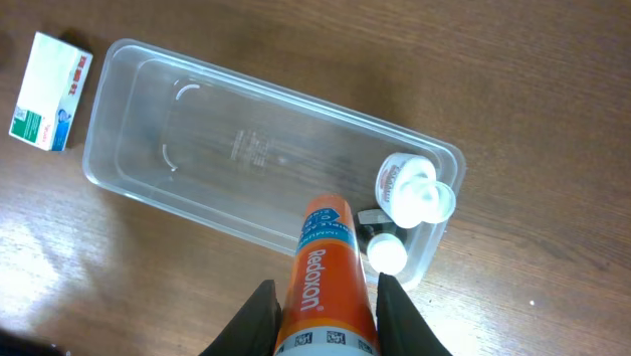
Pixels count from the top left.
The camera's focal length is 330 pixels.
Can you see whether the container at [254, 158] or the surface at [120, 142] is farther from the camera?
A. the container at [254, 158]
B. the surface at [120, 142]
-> A
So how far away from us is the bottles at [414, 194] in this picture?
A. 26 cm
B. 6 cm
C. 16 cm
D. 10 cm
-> A
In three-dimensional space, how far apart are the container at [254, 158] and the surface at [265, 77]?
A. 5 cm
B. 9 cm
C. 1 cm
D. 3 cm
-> B
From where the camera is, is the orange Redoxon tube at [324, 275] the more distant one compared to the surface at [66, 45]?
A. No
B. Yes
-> A
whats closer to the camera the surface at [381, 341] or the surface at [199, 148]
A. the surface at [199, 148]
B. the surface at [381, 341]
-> B
